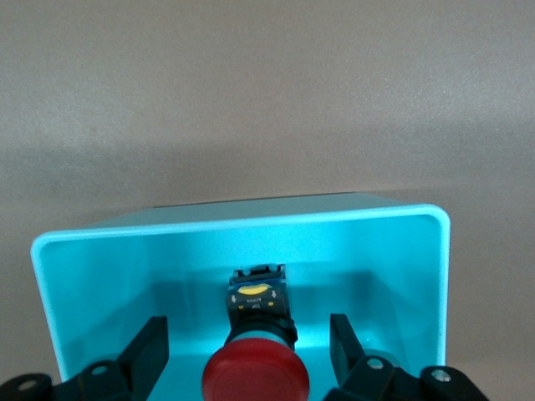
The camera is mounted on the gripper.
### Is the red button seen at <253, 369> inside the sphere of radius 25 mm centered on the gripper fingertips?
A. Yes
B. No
B. No

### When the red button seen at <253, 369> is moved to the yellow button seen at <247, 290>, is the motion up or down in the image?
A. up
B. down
A. up

